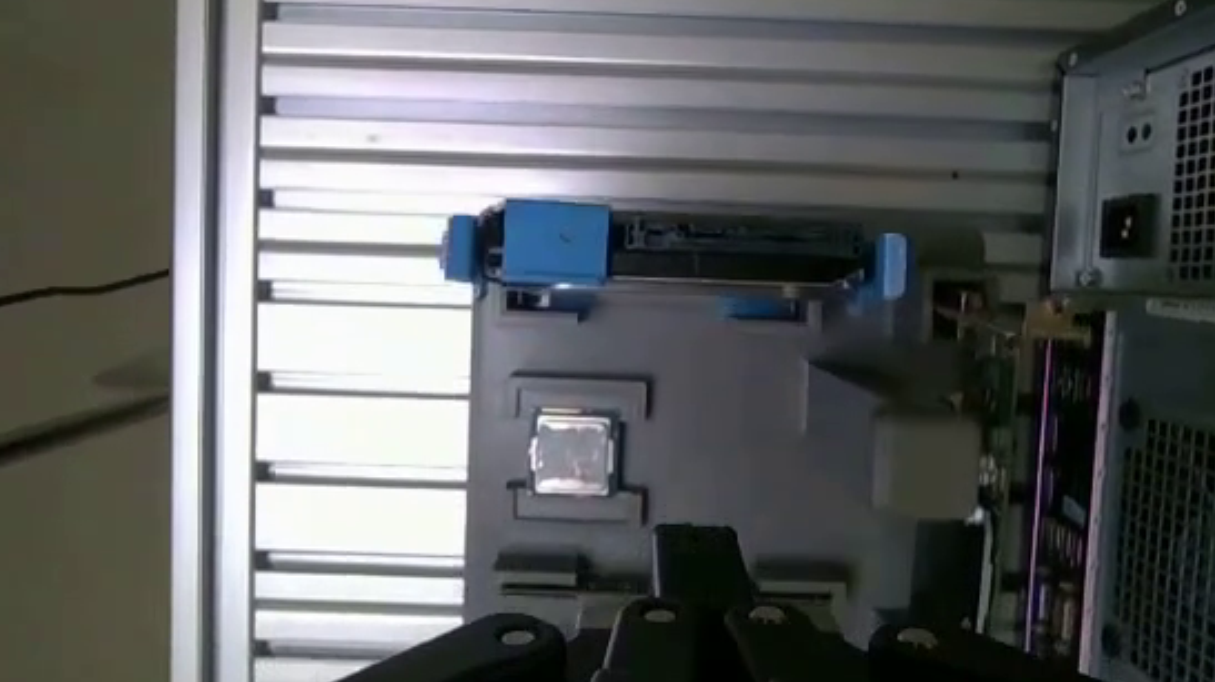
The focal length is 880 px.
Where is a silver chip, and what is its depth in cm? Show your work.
Position in the image: (565, 452)
Edge pixels: (529, 454), (618, 454)
Span in pixels = 618 - 529 = 89 px
True span: about 3.7 cm
Depth = focal length * true span / span in pixels = 880 * 3.7 / 89 = 36.6 cm
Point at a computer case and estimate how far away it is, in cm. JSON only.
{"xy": [1209, 327], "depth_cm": 27.1}
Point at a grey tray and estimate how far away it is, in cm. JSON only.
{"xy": [742, 418], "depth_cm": 37.4}
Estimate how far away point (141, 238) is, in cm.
118.6
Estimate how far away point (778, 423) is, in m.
0.374
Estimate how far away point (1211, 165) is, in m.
0.294
